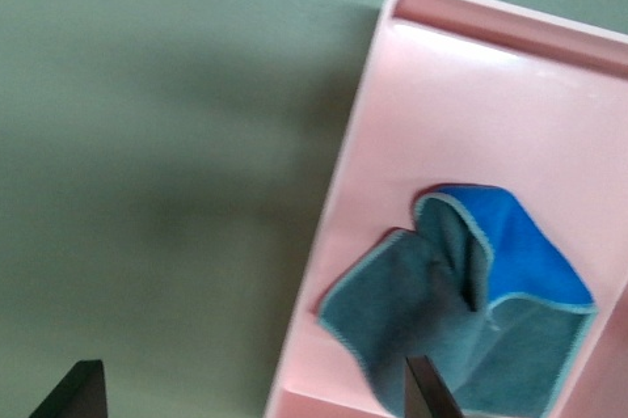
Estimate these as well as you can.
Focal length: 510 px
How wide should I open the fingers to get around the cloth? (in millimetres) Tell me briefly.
Roughly 167mm.
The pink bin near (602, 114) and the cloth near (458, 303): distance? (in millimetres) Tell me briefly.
Roughly 159mm.
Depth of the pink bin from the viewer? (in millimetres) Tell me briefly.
About 333mm.
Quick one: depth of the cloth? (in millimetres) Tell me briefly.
Approximately 317mm.
